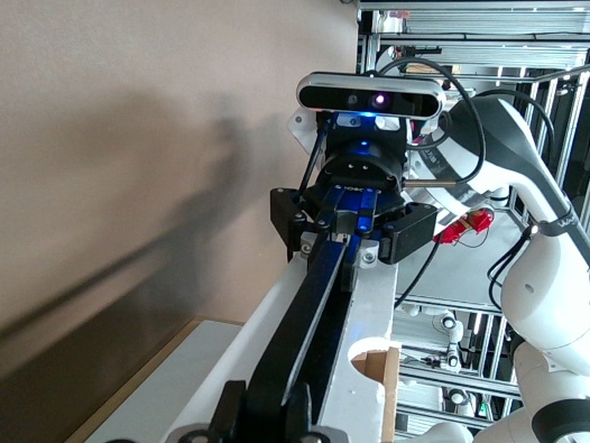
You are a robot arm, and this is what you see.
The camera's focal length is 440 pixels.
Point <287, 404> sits 5.5 in from the camera.
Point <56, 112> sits 9.8 in from the camera.
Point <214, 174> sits 18.5 in from the camera.
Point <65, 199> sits 10.3 in from the camera.
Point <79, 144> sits 10.6 in from the camera.
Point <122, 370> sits 13.3 in from the camera.
